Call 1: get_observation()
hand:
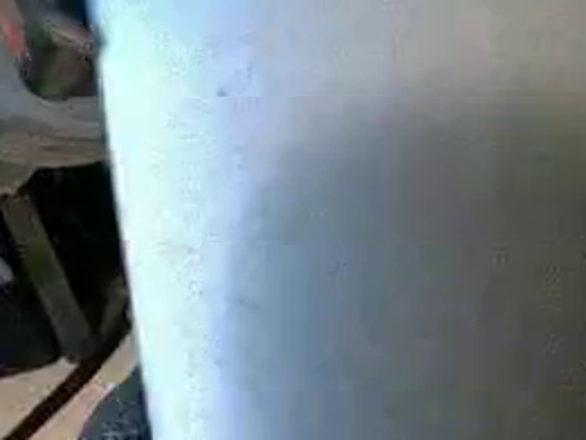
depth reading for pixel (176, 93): 52 mm.
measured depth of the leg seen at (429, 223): 49 mm.
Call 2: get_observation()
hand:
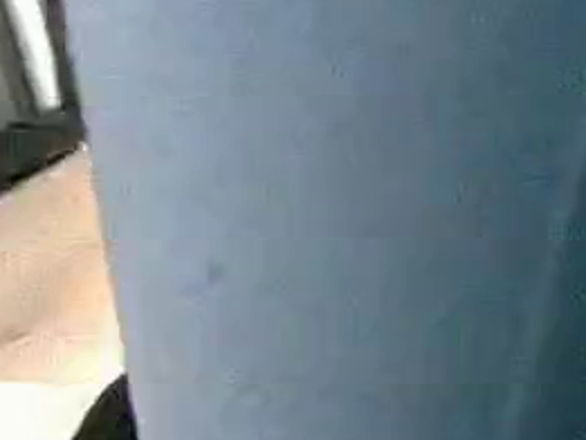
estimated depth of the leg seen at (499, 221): 42 mm.
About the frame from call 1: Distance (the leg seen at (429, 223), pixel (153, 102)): 18 mm.
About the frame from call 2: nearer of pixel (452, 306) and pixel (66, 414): Pixel (452, 306).
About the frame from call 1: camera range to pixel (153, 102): 53 mm.
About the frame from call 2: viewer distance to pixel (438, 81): 40 mm.
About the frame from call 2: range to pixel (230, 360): 53 mm.
